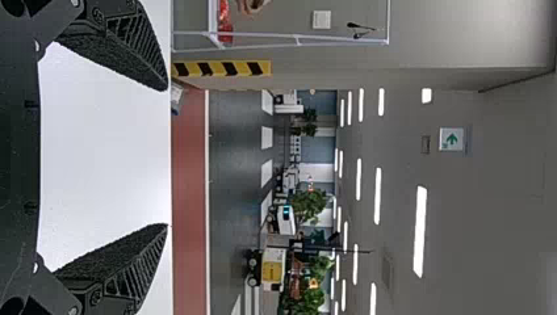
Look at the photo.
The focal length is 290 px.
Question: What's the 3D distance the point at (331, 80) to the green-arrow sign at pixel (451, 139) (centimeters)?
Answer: Just about 144.7 centimeters.

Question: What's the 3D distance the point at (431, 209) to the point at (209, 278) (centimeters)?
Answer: Just about 292.5 centimeters.

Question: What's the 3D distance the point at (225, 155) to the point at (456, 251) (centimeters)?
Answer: Just about 298.7 centimeters.

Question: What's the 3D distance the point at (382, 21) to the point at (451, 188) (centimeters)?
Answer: Just about 216.0 centimeters.

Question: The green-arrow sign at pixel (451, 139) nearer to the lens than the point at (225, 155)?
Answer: yep

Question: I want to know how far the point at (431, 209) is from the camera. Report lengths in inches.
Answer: Close to 144.4 inches.

